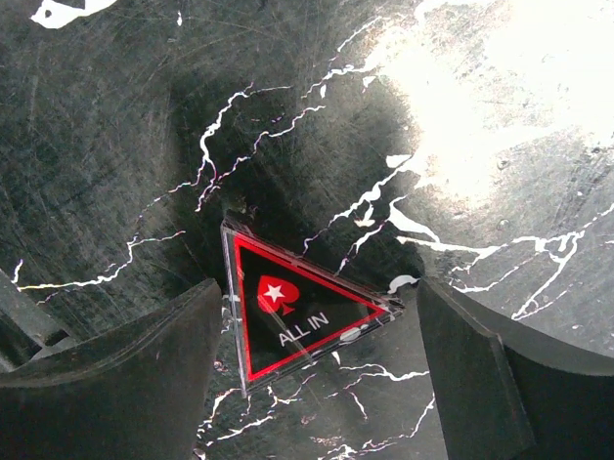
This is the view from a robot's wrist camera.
<question>Could you tell me how far to the left or right the red-edged triangle at x=296, y=318 is from the fingers (cm)?</question>
<answer>0.8cm left</answer>
